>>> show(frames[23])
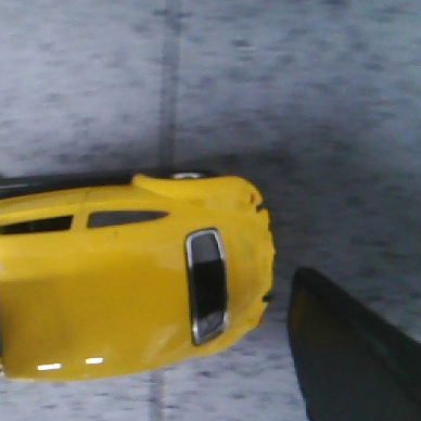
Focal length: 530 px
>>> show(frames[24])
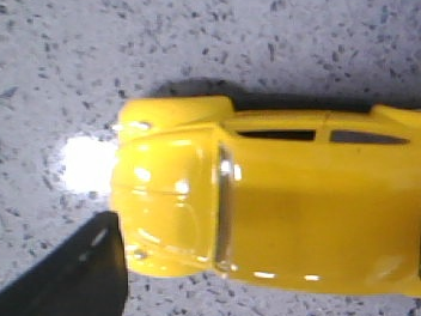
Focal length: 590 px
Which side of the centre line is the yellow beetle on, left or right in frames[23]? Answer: left
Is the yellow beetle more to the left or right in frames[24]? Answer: right
